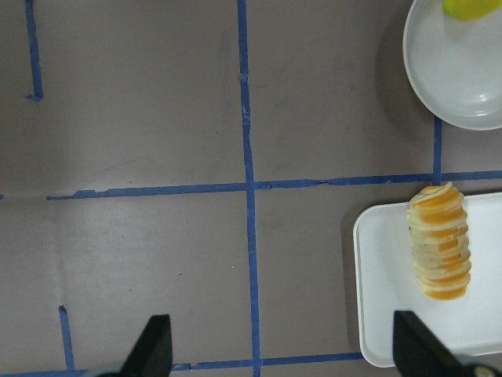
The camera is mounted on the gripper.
the plate @ (452, 55) alignment move from the gripper axis (mm): right by 226, up by 185
TCP to the plate @ (452, 55) along tool axis (mm): 298
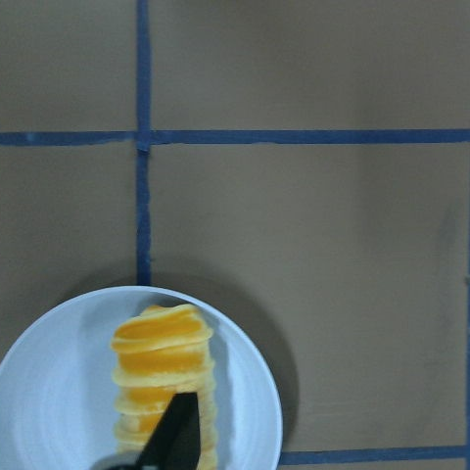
the plate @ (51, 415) alignment move from the gripper axis (mm): left by 193, down by 91
TCP to the plate along tool axis (mm): 158
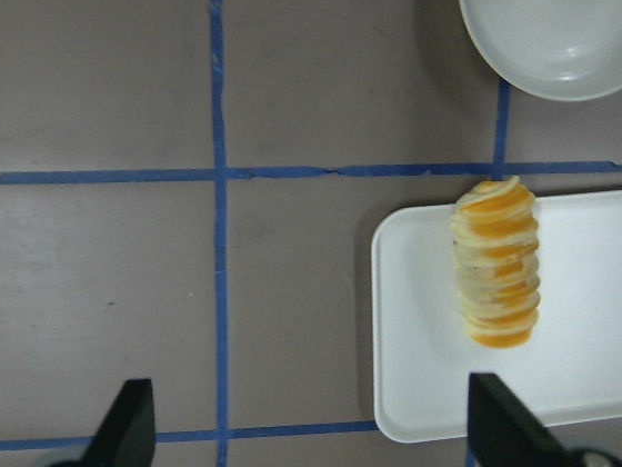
TCP to the plate @ (567, 371) along tool axis (mm): 312
